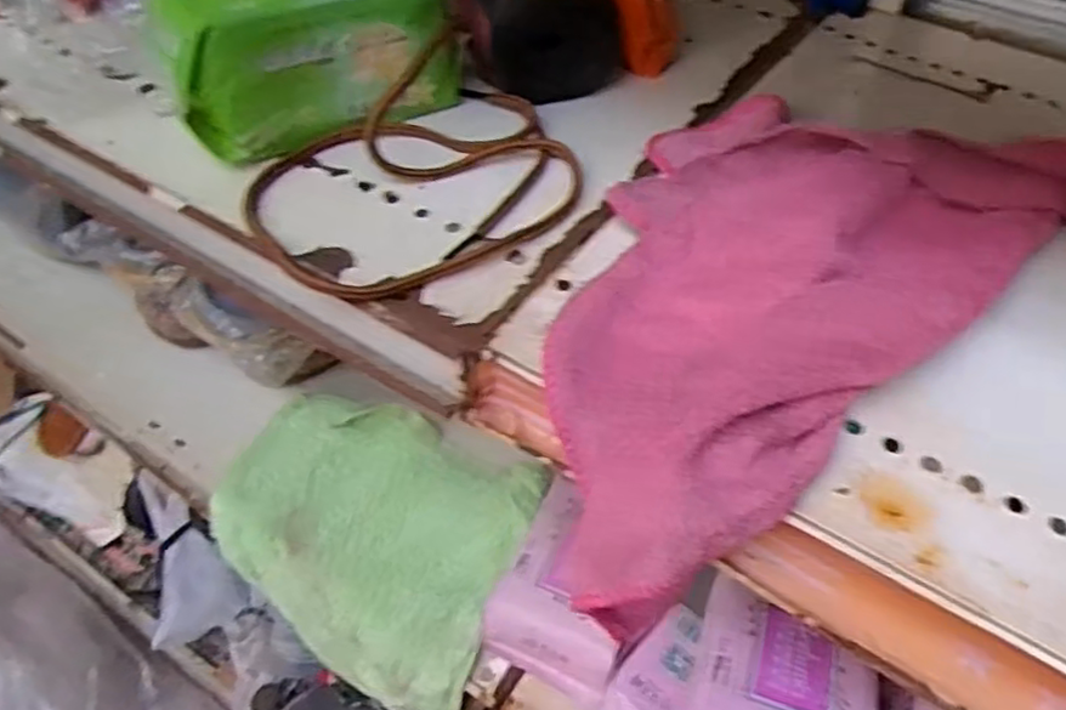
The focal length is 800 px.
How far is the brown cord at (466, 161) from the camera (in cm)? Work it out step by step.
Endpoints: (303, 284), (527, 101)
Actual span ≈ 11.7 cm
Apparent span = √((527 − 303)² + (284 − 101)²) = 289 px
Depth = focal length × actual span ÷ apparent span = 800 × 11.7 ÷ 289 = 32.4 cm
